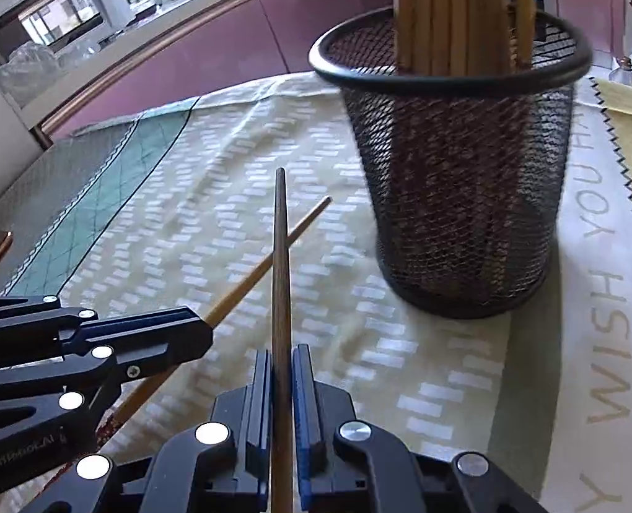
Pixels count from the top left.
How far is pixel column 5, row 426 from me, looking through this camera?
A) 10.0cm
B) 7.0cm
B) 7.0cm
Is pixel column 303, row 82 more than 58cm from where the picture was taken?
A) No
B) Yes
A) No
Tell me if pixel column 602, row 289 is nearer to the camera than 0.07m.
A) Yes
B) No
B) No
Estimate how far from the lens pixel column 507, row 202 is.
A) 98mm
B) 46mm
A) 98mm
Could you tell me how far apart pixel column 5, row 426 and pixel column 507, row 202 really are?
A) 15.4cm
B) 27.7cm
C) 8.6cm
A) 15.4cm
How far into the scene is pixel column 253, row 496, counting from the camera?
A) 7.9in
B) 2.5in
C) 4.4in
B) 2.5in
